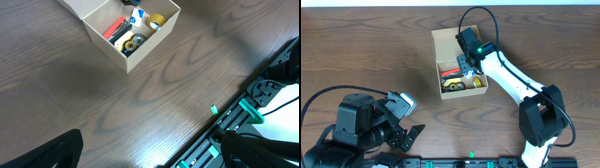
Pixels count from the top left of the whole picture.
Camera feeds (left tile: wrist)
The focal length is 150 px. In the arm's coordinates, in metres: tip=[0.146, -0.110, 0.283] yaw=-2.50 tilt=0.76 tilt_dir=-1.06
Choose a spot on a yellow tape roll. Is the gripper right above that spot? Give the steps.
Yellow tape roll: at (155, 21)
Where the gripper would land: (135, 131)
Gap right in the image ≈ 0.043 m
Gap up in the image ≈ 0.288 m
Image right, in the arm's axes = (cos(yaw), sin(yaw)) = (cos(-2.50), sin(-2.50)) = (-0.801, -0.598)
Image up, in the arm's axes = (-sin(yaw), cos(yaw)) = (0.598, -0.801)
Move = gap right × image right + gap up × image up = 0.043 × (-0.801, -0.598) + 0.288 × (0.598, -0.801) = (0.138, -0.256) m
New position = tip + move = (0.146, -0.110) + (0.138, -0.256) = (0.284, -0.366) m
Length of the move = √(0.138² + (-0.256)²) = 0.291 m
Lined up (within 0.02 m)? 0.291 ≥ 0.02, so no
